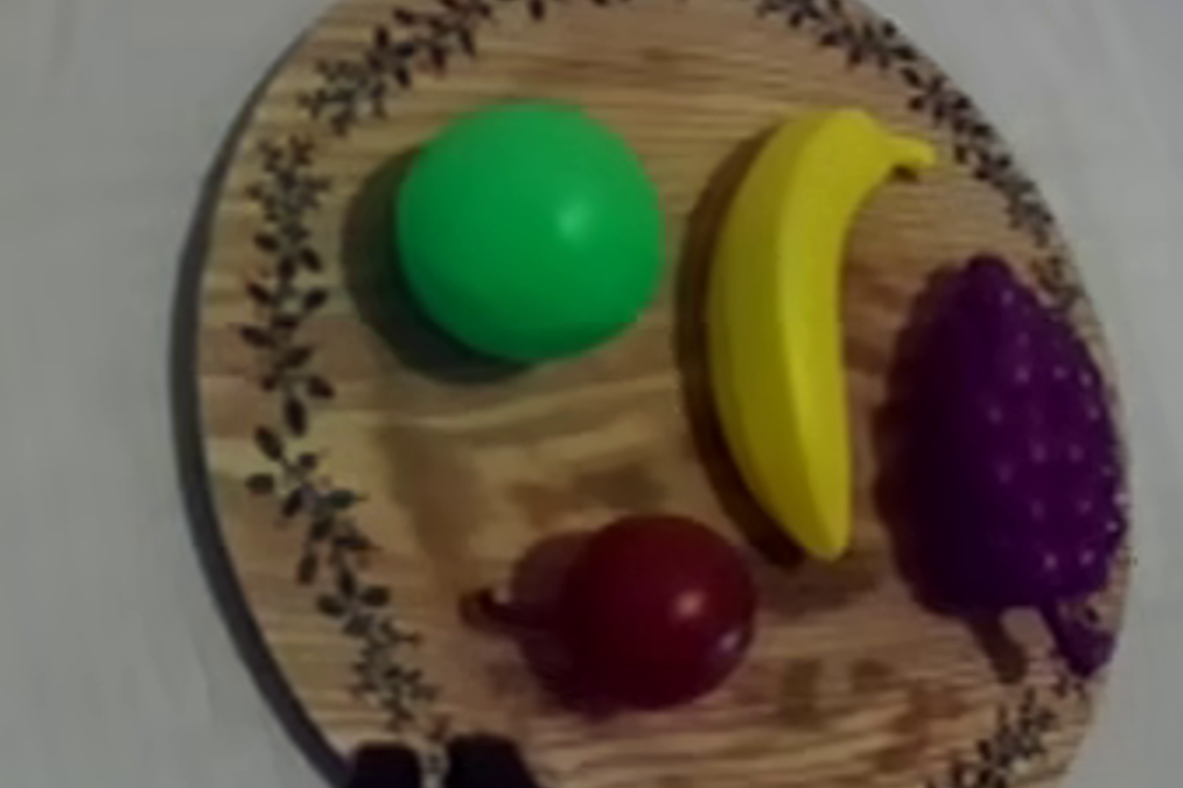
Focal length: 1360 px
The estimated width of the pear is 2.8 inches.
